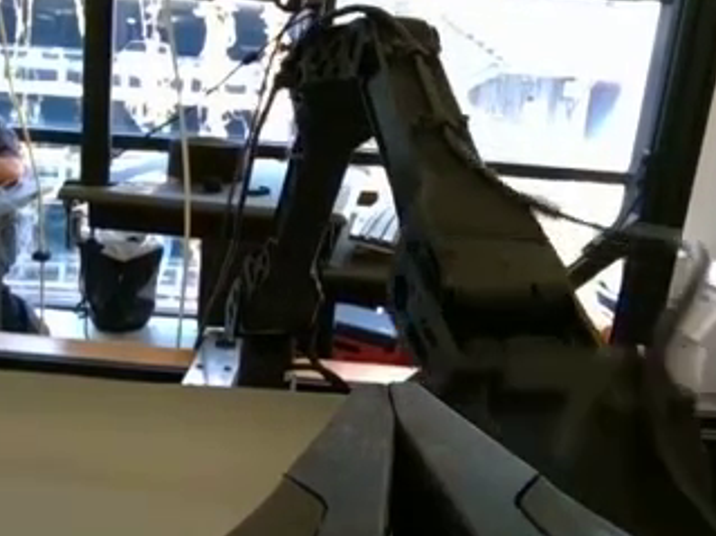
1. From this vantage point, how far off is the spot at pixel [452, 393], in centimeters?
roughly 29.1 cm
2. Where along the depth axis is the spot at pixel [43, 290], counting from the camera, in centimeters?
roughly 286.2 cm
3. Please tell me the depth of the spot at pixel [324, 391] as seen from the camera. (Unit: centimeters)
roughly 77.4 cm
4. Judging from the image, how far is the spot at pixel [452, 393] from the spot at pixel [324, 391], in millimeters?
roughly 496 mm
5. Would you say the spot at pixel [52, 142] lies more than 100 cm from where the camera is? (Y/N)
Y
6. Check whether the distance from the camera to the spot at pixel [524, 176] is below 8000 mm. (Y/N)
Y
